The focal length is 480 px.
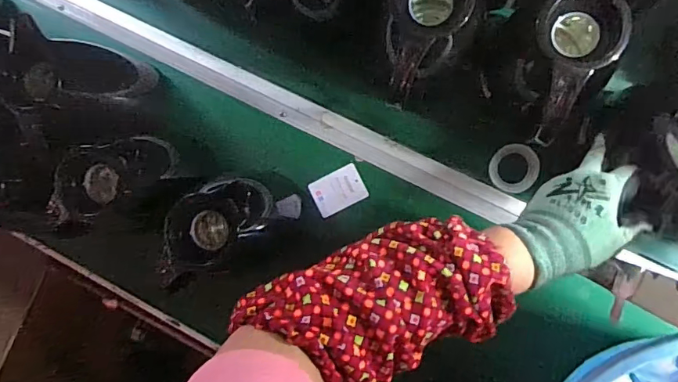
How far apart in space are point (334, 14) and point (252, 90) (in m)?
0.18

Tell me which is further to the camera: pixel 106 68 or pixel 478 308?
pixel 106 68

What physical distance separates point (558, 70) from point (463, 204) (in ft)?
0.71

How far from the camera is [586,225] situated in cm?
38.4

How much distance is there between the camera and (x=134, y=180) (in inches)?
22.14

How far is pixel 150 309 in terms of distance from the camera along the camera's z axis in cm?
63.9

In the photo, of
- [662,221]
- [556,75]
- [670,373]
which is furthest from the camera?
[662,221]

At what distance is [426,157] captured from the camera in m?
0.61

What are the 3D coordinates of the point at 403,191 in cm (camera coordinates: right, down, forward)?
(8.3, 0.1, 61.0)

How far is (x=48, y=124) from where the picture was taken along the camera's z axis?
53.7 cm

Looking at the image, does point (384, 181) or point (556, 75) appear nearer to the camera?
point (556, 75)

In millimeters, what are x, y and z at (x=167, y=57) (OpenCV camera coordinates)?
(-232, -181, 646)

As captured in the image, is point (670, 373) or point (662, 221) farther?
point (662, 221)

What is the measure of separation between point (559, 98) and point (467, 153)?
0.606ft

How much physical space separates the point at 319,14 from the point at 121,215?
325 millimetres

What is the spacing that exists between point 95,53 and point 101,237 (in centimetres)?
22.3

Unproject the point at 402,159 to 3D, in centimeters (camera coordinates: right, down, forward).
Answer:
(8.2, -4.1, 61.2)

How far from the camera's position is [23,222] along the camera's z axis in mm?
545

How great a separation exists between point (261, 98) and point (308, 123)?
0.240 feet

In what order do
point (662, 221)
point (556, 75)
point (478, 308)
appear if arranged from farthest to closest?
point (662, 221) → point (556, 75) → point (478, 308)

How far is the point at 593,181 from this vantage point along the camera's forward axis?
398 mm

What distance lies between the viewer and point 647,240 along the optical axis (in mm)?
589

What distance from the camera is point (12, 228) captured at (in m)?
0.54
